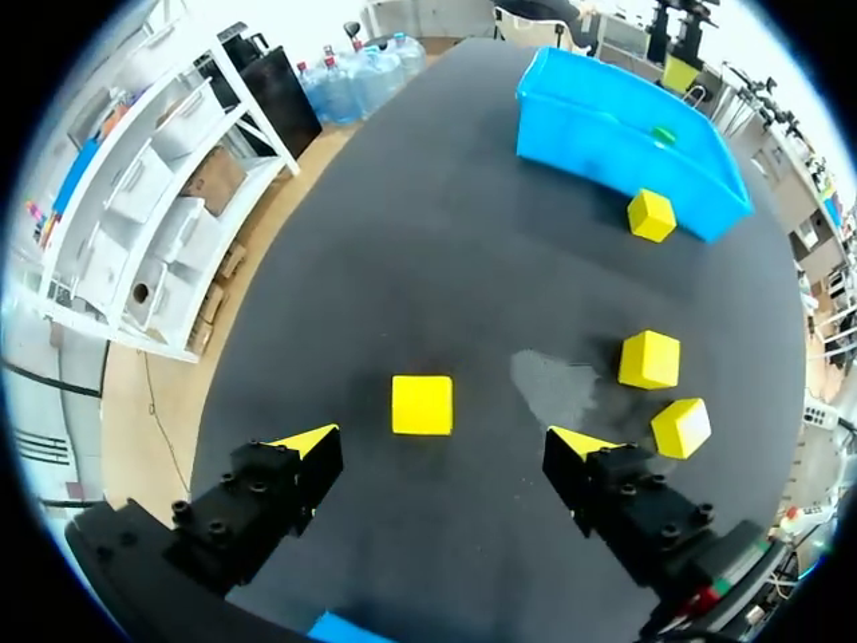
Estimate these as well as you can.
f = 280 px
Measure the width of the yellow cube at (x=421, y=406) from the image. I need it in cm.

It's about 3.2cm across.

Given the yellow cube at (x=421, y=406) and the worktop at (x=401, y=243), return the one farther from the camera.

It's the worktop.

